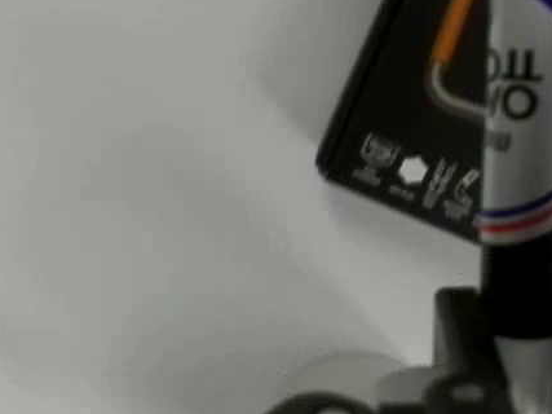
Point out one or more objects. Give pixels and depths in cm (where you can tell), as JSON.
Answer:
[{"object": "cup", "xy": [344, 374]}, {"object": "marker", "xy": [537, 35], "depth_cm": 14.1}]

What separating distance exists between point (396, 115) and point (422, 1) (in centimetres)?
3.4

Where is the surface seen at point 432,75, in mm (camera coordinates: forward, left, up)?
(275, -46, 38)

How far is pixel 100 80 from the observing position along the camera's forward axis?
320 mm

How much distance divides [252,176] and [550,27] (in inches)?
7.57

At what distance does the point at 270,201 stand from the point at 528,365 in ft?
0.589

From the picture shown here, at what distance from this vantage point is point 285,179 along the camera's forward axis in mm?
325

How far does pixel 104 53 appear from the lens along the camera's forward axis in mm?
317

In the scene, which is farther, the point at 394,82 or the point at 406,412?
the point at 394,82

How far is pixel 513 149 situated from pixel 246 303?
20.5 cm

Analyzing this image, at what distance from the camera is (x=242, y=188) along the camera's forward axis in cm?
32.7

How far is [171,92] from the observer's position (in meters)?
0.319

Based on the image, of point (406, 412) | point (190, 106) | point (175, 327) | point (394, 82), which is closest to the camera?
point (406, 412)

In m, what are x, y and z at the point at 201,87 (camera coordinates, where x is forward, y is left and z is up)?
(0.317, 0.024, 0.039)

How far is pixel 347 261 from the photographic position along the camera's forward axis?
0.333 metres

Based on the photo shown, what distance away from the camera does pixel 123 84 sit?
0.319 meters

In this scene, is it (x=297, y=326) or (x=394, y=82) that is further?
(x=297, y=326)

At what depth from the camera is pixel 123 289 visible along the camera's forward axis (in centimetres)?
34.5
